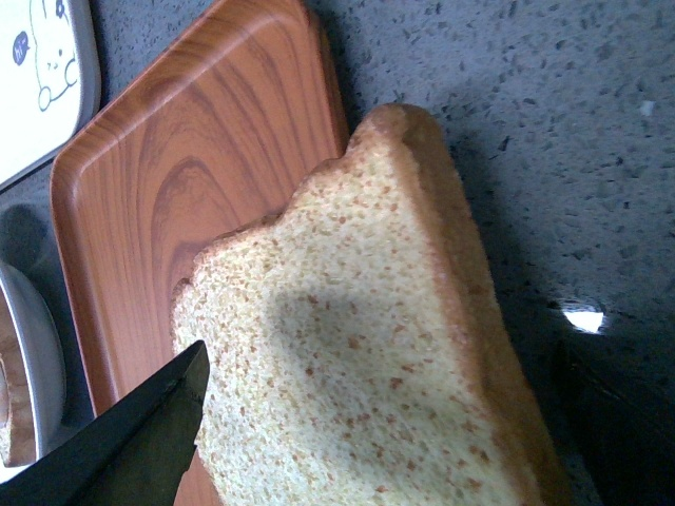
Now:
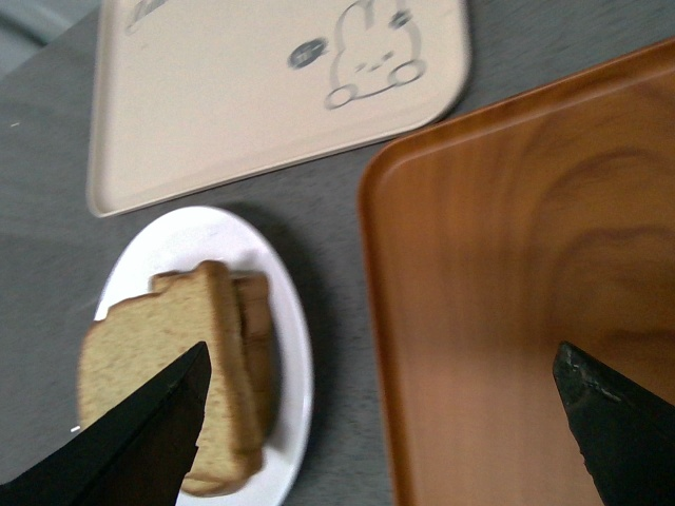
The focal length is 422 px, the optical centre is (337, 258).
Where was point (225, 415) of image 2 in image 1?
out of view
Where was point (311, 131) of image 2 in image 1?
[38, 135]
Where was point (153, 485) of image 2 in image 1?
on the gripper
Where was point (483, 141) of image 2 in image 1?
[119, 149]
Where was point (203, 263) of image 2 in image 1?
out of view
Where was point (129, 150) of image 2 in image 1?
out of view
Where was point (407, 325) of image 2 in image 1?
[109, 323]
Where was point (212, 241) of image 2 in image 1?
out of view
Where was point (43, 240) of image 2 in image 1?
out of view
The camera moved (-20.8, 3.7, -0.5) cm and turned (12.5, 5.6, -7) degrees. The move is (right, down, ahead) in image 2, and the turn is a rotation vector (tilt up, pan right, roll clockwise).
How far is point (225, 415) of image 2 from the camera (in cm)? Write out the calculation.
Match in image 1: out of view, so can't triangulate
Depth ≈ 21.1 cm
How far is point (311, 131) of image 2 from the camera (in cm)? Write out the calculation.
Match in image 1: (38, 135)
Lens distortion: small
Without the rotation = (38, 135) rotated by (-12.5, -5.6, 7) degrees = (1, 186)
Disparity in x = 1 - 311 = -310 px
Pixels from centre = 1 - 337 = -336 px
Depth = (focal length * move right - pixels from centre * move ahead) / disparity = (422 * (-20.8) - (-336) * (-0.5)) / (-310) = (-8777.6 - 168) / (-310) = -8945.6 / (-310) = 28.9 cm
